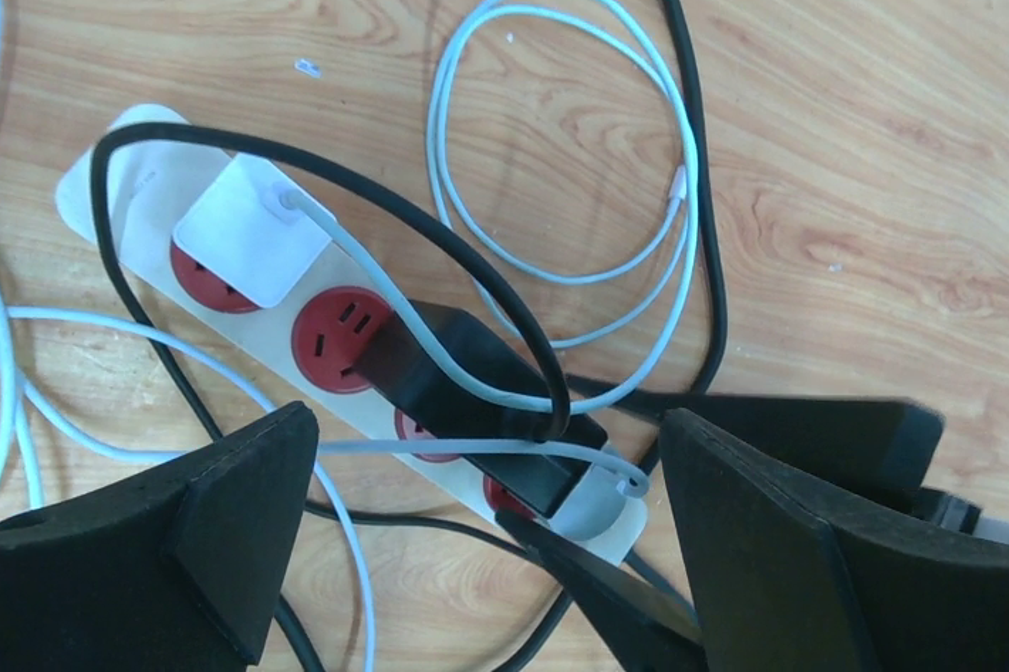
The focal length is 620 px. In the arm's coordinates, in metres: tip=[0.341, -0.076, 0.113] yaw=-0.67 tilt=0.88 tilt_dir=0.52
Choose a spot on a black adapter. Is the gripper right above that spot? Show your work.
Black adapter: at (395, 365)
Where the gripper would land: (478, 407)
Error right in the picture ≈ -0.015 m
Error up in the picture ≈ 0.010 m
Picture right, in the arm's axes = (cos(yaw), sin(yaw)) = (cos(-0.67), sin(-0.67)) = (0.784, -0.621)
Picture up, in the arm's axes = (-sin(yaw), cos(yaw)) = (0.621, 0.784)
Move = error right × picture right + error up × picture up = -0.015 × (0.784, -0.621) + 0.010 × (0.621, 0.784) = (-0.006, 0.017) m
Target = tip + move = (0.341, -0.076) + (-0.006, 0.017) = (0.335, -0.059) m
Distance to move = √((-0.006)² + 0.017²) = 0.018 m
Lined up (within 0.02 m)? 0.018 < 0.02, so yes
